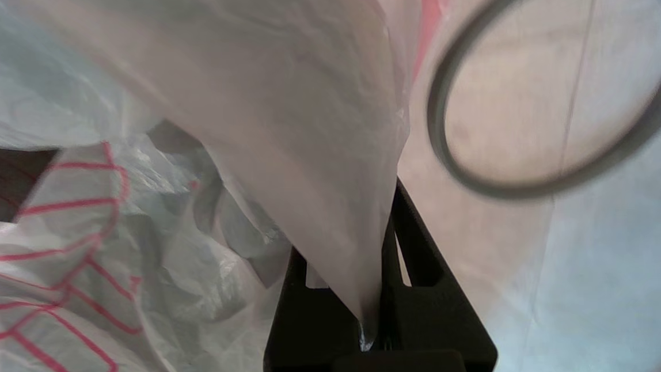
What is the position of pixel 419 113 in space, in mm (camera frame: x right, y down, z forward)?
(94, -77, 391)

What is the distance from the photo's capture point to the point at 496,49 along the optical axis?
35.5 cm

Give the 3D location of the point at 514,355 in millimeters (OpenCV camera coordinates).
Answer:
(347, 319, 696)

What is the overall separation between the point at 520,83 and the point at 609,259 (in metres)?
0.365

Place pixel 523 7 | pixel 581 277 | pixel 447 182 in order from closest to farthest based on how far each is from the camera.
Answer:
pixel 523 7
pixel 447 182
pixel 581 277

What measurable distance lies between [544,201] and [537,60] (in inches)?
7.81

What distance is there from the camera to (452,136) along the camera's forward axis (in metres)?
0.411

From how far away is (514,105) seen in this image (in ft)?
1.288

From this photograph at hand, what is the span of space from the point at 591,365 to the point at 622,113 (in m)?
0.561

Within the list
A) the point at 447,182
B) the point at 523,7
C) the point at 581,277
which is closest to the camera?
the point at 523,7

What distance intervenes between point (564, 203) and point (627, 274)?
22.8cm

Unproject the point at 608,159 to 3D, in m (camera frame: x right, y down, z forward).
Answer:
(0.328, -0.031, 0.435)

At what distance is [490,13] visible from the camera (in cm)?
33.2

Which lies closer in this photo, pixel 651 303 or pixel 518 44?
pixel 518 44

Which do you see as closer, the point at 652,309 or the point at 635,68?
the point at 635,68

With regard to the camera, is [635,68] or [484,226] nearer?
[635,68]

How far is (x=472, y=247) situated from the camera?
0.523 metres

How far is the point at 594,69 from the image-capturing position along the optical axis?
37.4 centimetres

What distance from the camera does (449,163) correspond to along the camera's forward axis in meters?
0.425

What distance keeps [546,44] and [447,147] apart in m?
0.135

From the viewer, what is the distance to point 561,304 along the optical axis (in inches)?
24.61

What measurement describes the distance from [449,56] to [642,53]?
7.66 inches

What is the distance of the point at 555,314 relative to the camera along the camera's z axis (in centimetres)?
63.8
